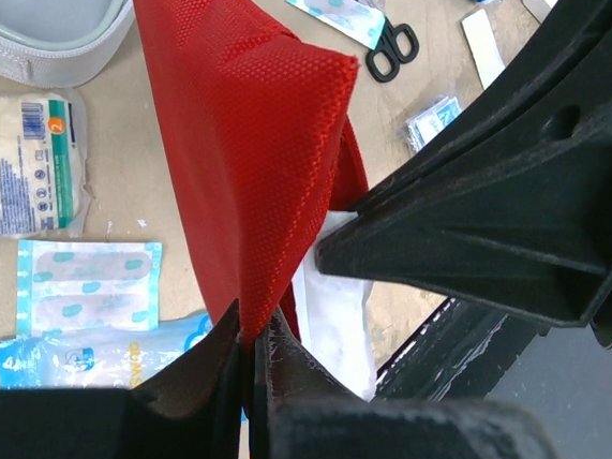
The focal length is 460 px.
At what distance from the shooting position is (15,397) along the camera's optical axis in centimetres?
3.3

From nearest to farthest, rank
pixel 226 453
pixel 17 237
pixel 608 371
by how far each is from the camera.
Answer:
pixel 226 453 < pixel 17 237 < pixel 608 371

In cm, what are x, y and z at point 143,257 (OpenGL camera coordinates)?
(-11.2, -1.9, -30.9)

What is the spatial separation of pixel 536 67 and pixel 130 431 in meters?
0.122

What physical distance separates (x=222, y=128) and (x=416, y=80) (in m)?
0.380

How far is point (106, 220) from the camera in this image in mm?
302

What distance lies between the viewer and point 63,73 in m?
0.247

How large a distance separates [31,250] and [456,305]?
14.79 inches

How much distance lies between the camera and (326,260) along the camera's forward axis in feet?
0.481

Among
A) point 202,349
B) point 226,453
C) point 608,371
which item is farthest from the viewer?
point 608,371

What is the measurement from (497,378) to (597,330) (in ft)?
1.308

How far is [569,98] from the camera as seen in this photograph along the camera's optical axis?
0.338 feet

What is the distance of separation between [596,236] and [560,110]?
4.1 cm

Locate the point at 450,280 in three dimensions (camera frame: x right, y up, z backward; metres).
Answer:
(0.045, -0.016, -0.145)

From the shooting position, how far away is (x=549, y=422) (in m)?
0.538

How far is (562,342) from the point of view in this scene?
54.5 cm

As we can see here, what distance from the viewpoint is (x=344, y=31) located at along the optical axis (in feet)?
1.270

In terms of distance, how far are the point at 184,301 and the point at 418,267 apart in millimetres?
227

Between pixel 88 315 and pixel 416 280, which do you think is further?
pixel 88 315

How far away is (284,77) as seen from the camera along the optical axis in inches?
3.24

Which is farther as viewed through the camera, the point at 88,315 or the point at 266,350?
the point at 88,315

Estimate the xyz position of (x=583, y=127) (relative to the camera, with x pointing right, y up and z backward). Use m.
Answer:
(0.057, 0.021, -0.098)

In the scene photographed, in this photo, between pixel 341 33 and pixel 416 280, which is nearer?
pixel 416 280
